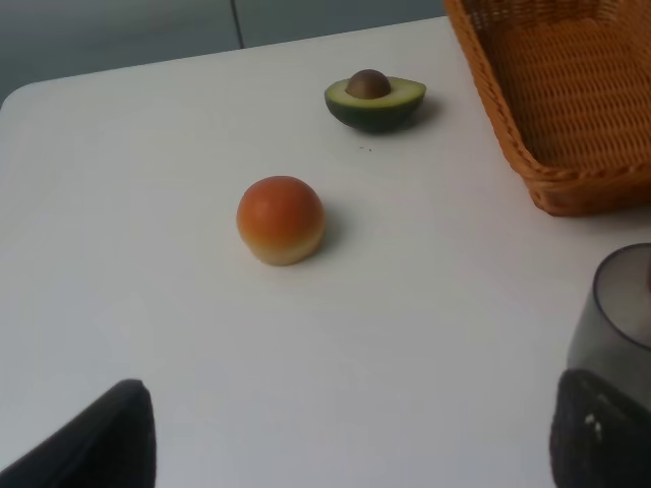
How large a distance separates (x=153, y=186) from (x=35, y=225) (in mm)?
99

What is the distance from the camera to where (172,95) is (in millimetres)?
610

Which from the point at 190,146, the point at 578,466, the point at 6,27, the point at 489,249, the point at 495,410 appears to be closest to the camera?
the point at 578,466

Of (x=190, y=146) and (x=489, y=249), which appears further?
(x=190, y=146)

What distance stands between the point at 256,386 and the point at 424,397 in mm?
110

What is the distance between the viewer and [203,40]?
706 millimetres

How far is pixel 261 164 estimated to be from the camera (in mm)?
541

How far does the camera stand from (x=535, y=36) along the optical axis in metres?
0.591

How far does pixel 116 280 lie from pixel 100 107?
0.217 metres

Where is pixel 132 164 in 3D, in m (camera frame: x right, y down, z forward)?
(-0.177, -0.075, 0.552)

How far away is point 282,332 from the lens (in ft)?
1.427

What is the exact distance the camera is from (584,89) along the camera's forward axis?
53.7 cm

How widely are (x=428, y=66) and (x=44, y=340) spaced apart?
16.55 inches

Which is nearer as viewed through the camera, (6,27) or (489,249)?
(489,249)

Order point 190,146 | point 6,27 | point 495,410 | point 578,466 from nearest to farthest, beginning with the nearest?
1. point 578,466
2. point 495,410
3. point 190,146
4. point 6,27

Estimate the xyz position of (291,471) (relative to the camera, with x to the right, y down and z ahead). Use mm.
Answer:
(-24, 135, 375)

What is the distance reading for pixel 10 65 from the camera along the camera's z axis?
2.291 ft

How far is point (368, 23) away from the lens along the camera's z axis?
715 millimetres

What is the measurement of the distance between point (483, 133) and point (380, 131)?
90mm

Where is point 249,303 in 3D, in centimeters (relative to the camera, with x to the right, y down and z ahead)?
(-6.0, 4.1, 45.2)

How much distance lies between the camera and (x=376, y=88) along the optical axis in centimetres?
52.5

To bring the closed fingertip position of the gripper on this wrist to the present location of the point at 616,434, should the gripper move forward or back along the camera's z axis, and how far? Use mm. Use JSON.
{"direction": "back", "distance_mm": 25}

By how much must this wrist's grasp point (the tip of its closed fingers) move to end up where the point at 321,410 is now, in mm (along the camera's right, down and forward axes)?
(-9, 74, 274)

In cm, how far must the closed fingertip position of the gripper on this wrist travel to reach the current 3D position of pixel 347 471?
27.0

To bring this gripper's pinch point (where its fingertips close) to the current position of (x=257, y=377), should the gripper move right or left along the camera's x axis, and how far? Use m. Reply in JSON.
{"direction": "left", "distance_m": 0.053}

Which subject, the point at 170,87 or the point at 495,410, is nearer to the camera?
the point at 495,410

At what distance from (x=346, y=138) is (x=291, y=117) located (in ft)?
0.199
